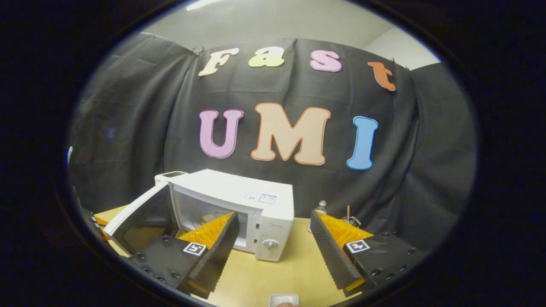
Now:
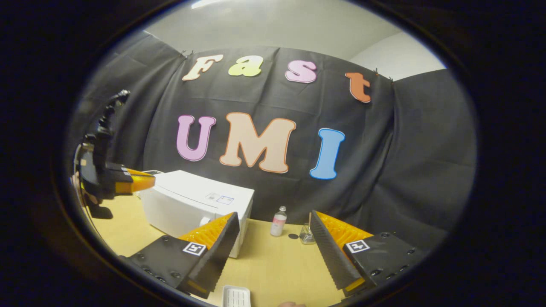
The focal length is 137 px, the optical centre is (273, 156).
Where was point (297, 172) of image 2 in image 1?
[333, 164]
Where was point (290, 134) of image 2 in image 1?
[325, 123]
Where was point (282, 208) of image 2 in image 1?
[322, 202]
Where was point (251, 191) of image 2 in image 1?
[290, 186]
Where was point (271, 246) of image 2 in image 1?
[312, 246]
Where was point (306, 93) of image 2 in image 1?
[335, 82]
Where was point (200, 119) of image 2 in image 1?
[225, 113]
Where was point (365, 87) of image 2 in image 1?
[388, 75]
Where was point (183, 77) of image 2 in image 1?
[199, 73]
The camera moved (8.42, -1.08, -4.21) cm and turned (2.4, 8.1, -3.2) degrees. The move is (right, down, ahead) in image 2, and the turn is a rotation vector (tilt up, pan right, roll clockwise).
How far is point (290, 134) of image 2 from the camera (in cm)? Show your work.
In image 1: (325, 123)
Lens distortion: too large to triangulate
Estimated depth ≈ 69.8 cm
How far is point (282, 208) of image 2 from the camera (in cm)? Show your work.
In image 1: (322, 202)
Lens distortion: too large to triangulate
Estimated depth ≈ 59.7 cm
